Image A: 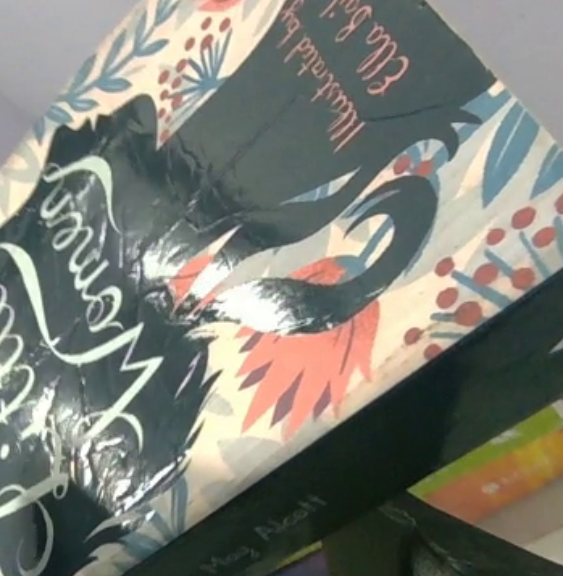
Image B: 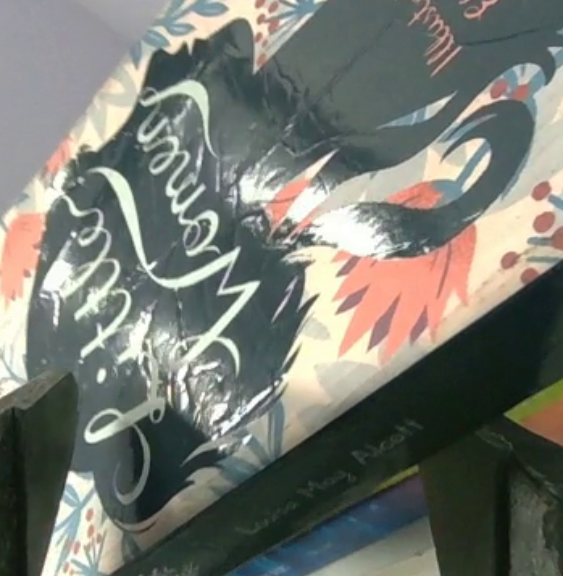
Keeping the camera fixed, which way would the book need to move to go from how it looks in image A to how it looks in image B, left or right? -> right
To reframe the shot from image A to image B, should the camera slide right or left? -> left
